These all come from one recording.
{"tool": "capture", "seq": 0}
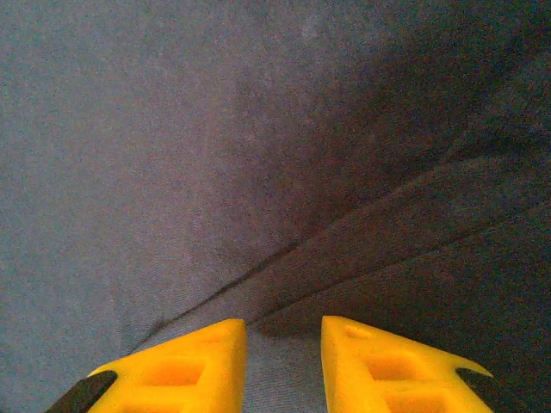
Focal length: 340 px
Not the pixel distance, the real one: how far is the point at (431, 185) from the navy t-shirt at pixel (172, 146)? 9.5cm
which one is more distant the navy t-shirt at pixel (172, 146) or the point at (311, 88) the navy t-shirt at pixel (172, 146)
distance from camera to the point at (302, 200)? 10.5cm
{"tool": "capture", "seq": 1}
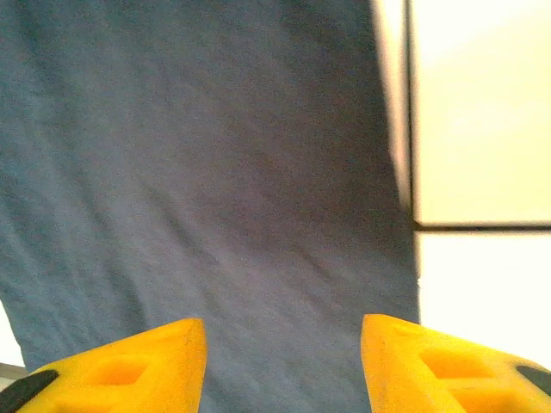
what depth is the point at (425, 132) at 11.8cm
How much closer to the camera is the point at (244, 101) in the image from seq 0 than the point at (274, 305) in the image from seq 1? 4.0cm
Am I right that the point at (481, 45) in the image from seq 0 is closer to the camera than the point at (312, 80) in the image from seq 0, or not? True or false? true
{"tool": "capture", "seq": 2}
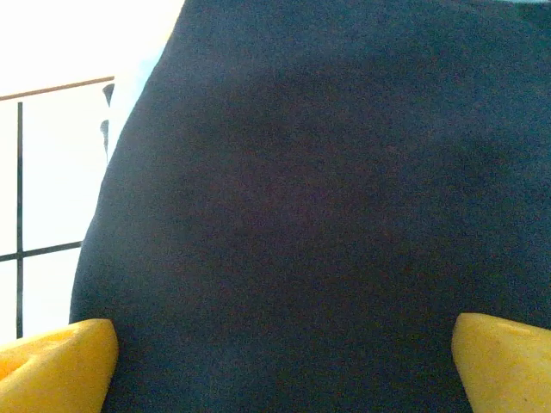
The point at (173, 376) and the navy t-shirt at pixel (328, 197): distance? 6.7cm
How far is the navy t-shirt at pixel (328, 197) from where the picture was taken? 10.5cm
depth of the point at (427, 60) 12.1cm
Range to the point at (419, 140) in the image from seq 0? 8.6cm
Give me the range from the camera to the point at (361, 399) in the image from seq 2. 8.9cm
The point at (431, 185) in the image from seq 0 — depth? 8.5cm
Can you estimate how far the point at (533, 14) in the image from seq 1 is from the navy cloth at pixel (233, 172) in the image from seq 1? 11.3cm
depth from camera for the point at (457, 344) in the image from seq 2 9.0cm
